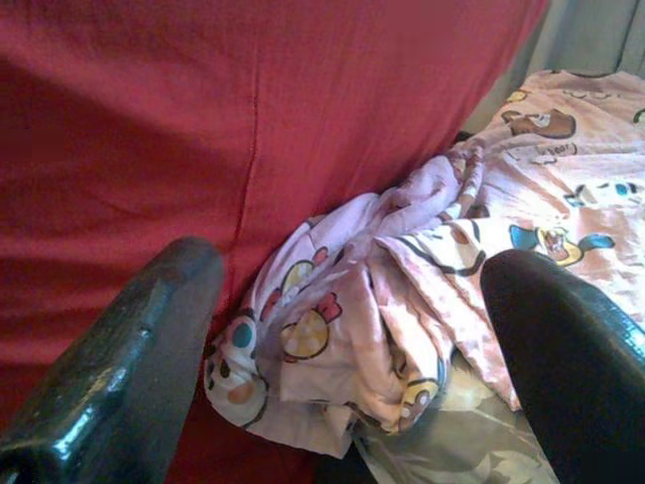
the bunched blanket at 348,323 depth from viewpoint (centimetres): 45
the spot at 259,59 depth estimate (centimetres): 27
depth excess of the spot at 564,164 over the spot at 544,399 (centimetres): 72
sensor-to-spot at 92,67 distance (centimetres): 19
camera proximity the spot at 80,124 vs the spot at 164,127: spot at 80,124
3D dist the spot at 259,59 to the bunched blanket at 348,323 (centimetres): 28
